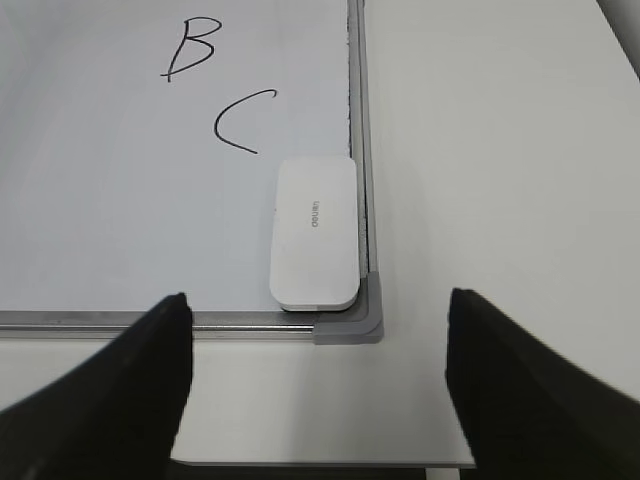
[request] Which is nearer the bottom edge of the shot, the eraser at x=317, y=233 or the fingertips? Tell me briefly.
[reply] The fingertips are nearer the bottom of the shot than the eraser at x=317, y=233.
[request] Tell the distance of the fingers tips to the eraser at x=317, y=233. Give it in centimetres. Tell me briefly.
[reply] Close to 22.9 cm.
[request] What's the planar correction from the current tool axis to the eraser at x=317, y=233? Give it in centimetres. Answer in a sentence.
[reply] The gripper should go 0.4 cm to the right and 7.9 cm down.
